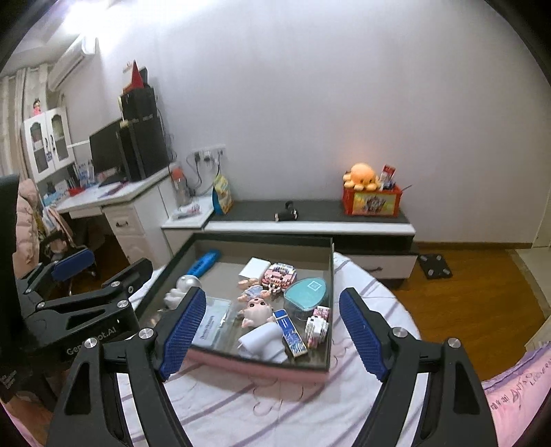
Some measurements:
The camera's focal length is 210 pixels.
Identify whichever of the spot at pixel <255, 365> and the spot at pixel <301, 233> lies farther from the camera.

the spot at pixel <301, 233>

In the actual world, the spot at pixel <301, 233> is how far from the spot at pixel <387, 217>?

525mm

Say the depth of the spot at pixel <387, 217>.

1082mm

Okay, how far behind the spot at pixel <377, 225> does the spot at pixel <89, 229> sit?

629mm

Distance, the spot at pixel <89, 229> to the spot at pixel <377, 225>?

2606mm

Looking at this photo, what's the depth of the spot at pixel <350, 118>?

1026mm

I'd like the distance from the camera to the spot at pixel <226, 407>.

189mm

